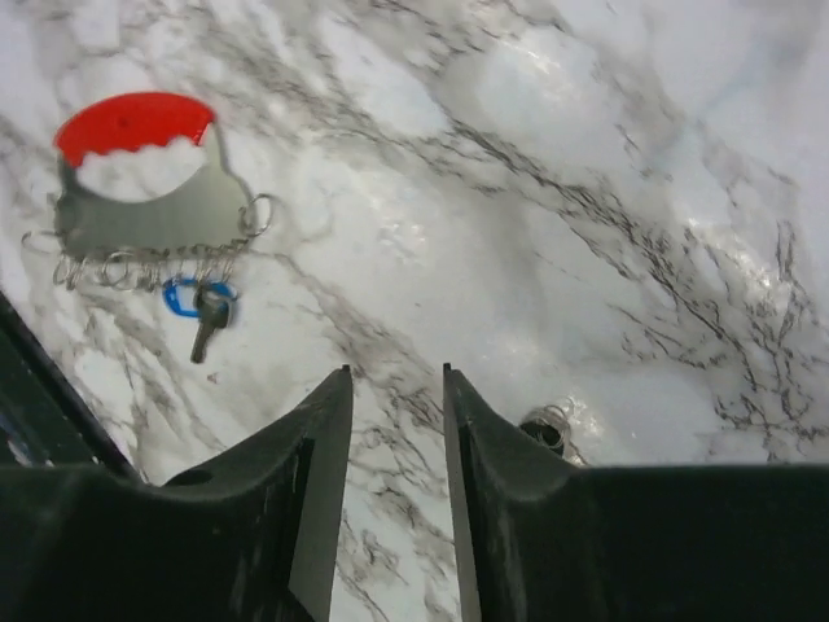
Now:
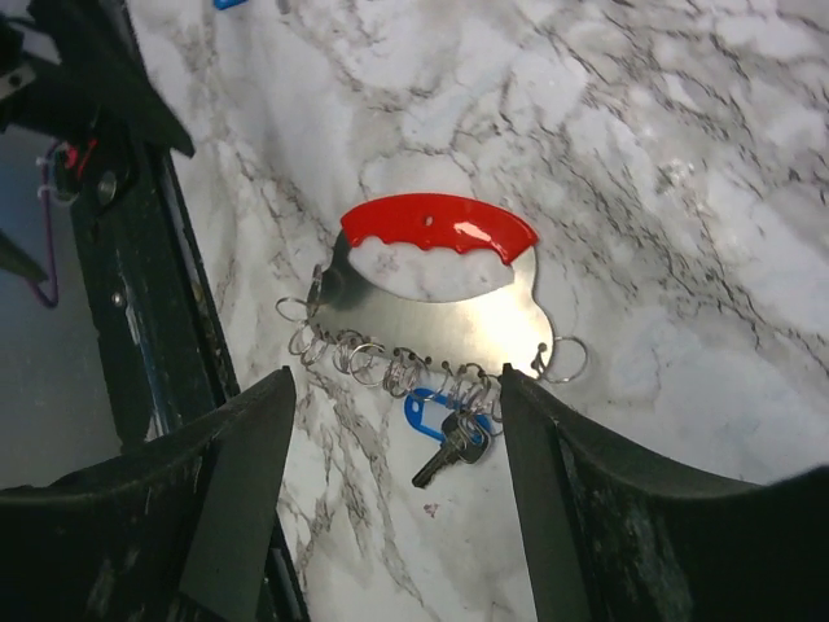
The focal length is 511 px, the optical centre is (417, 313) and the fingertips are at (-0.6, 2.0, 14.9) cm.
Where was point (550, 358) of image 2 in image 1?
[251, 218]
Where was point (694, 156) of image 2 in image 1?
[303, 3]
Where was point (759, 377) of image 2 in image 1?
[393, 184]
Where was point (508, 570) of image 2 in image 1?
[278, 404]
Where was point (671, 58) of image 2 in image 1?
out of view
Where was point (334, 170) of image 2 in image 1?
[33, 94]
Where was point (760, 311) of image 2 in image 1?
[380, 129]
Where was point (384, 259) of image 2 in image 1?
[106, 171]
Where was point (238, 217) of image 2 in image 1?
out of view
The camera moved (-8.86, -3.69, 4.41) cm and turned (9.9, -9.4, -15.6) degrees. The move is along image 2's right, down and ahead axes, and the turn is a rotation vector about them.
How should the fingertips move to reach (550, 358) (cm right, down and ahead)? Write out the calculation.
In image 1: (251, 218)
Lens distortion: small
With the camera's turn undone = (251, 218) rotated by (-9.9, 9.4, 15.6) degrees = (359, 281)
Shift in x = 359 - 550 = -191 px
Pixels from centre = 359 - 417 = -58 px
Depth = (focal length * move right - pixels from centre * move ahead) / shift = (511 * (-8.86) - (-58) * 4.41) / (-191) = (-4527.46 - (-255.78)) / (-191) = -4271.68 / (-191) = 22.4 cm
Right of the camera = (x - centre x) * depth / focal length = (550 - 417) * 22.4 / 511 = 5.8 cm
Down from the camera = (y - centre y) * depth / focal length = (358 - 313) * 22.4 / 511 = 2.0 cm
Offset = (right, down, depth) - fingertips = (5.8, 2.0, 22.4) - (-0.6, 2.0, 14.9) = (6.4, 0.0, 7.5) cm
Between the fingers? no
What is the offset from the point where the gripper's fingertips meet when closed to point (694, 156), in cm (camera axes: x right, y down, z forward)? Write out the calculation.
In image 1: (303, 3)
Lens distortion: small
With the camera's turn undone = (303, 3) rotated by (-9.9, 9.4, 15.6) degrees = (461, 109)
Shift in x = 461 - 694 = -233 px
Pixels from centre = 461 - 417 = 44 px
Depth = (focal length * move right - pixels from centre * move ahead) / shift = (511 * (-8.86) - 44 * 4.41) / (-233) = (-4527.46 - 194.04) / (-233) = -4721.5 / (-233) = 20.3 cm
Right of the camera ≈ 11.2 cm
Down from the camera ≈ -6.3 cm
Offset = (right, down, depth) - fingertips = (11.2, -6.3, 20.3) - (-0.6, 2.0, 14.9) = (11.8, -8.3, 5.4) cm
Between the fingers? no
